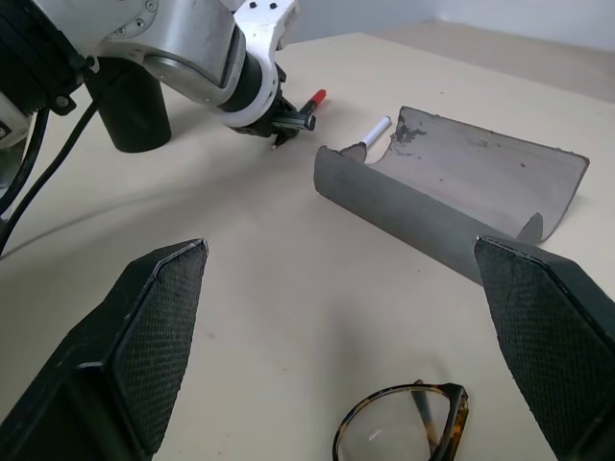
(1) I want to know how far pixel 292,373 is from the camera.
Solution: Roughly 18.3 cm
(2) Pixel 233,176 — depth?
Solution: Roughly 33.6 cm
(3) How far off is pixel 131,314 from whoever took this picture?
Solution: Roughly 6.2 cm
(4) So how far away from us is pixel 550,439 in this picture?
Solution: Roughly 6.9 cm
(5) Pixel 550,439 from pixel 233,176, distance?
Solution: Roughly 30.0 cm
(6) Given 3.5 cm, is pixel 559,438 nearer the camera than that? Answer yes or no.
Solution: No
